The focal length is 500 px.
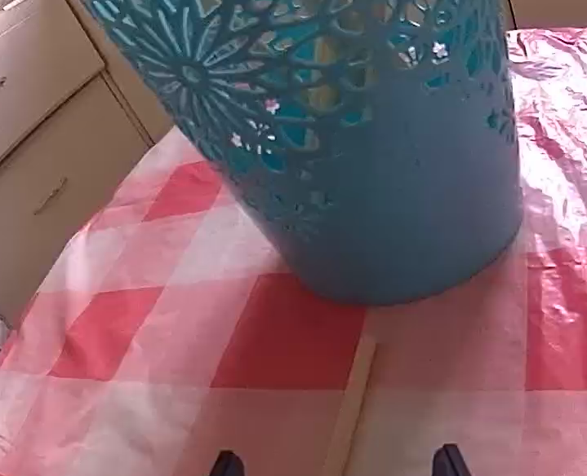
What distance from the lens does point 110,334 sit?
0.756ft

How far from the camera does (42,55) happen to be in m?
1.187

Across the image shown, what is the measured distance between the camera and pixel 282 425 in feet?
0.492

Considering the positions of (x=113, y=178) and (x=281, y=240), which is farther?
(x=113, y=178)

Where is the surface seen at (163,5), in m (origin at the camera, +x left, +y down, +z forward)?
(0.031, -0.056, 0.107)

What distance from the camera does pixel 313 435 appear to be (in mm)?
142

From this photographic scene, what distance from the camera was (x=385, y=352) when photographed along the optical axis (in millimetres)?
155

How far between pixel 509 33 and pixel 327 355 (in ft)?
0.906

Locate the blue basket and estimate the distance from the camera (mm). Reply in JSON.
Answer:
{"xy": [308, 65], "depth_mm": 114}

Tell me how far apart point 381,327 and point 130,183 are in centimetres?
26.0

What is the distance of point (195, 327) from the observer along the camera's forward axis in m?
0.207

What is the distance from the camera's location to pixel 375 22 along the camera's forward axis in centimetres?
10.8

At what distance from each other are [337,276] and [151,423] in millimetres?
89

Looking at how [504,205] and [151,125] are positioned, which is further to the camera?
[151,125]

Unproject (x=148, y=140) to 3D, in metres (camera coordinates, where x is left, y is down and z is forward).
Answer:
(0.466, -0.326, 1.560)

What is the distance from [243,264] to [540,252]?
0.127 metres

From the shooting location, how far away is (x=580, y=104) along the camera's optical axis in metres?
0.217
